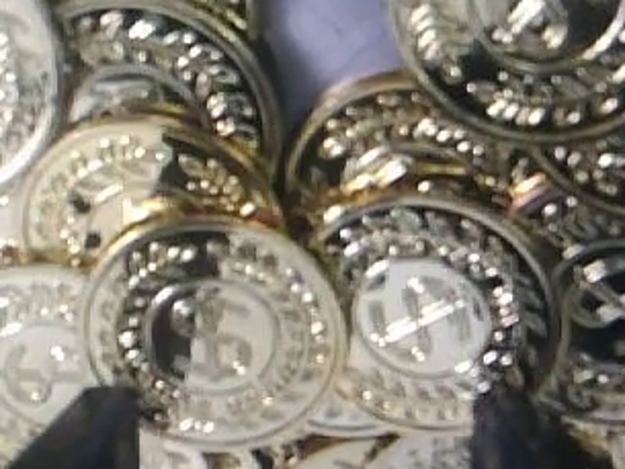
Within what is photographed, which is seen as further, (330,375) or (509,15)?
(330,375)

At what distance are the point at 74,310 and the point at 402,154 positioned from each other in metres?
0.046

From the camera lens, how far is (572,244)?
117 millimetres

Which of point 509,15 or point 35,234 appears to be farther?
point 35,234

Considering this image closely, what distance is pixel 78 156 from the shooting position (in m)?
0.120

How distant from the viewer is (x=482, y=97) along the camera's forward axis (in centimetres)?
11.0

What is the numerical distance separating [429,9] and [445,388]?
4.7 centimetres

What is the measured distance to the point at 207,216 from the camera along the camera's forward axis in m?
0.121

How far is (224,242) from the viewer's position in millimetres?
121

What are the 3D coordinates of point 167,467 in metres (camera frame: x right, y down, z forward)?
(-0.020, 0.032, 0.139)

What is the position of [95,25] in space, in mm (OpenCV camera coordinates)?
(-25, -24, 113)

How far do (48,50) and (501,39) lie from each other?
50 mm

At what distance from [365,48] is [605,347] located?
0.149 ft

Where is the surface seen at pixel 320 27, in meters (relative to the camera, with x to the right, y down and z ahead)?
(0.001, -0.024, 0.114)

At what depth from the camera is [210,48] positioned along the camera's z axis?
113 millimetres

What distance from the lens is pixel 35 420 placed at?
13.8 cm

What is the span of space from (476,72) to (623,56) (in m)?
0.015

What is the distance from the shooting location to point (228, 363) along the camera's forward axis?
0.421ft

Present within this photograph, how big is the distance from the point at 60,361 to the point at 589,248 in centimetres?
6.8

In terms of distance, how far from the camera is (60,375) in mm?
133
